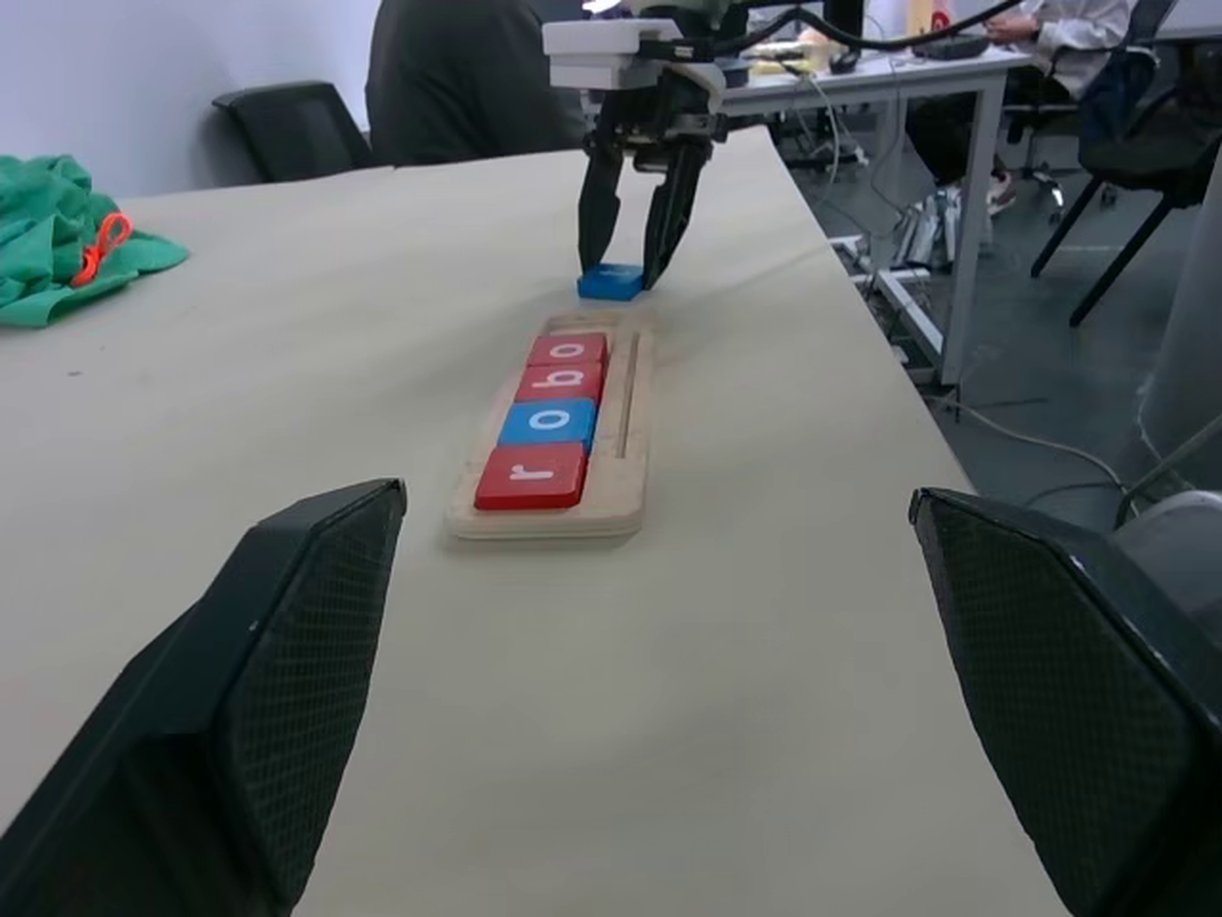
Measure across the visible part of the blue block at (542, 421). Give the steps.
Real span ≈ 3.1 cm
Endpoints: (506, 418), (594, 426)
Span in pixels = √((594 − 506)² + (426 − 418)²) = 88 px
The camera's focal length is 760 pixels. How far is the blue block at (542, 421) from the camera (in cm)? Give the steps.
Depth = focal length × real span / span in pixels = 760 × 3.1 / 88 = 26.8 cm
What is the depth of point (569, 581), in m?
0.203
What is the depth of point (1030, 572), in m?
0.075
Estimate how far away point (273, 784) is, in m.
0.063
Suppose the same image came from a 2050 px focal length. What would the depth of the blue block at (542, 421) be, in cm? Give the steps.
Depth = focal length × real span / span in pixels = 2050 × 3.1 / 88 = 72.2 cm
